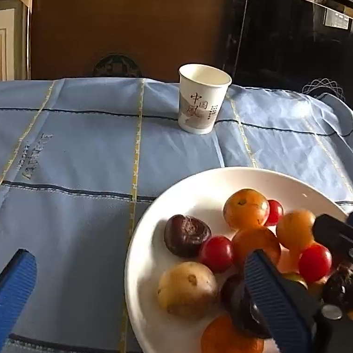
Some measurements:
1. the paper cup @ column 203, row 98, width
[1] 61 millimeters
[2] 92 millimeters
1
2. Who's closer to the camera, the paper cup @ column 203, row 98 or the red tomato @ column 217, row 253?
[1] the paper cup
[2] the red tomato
2
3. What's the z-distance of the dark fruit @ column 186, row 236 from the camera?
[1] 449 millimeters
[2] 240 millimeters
2
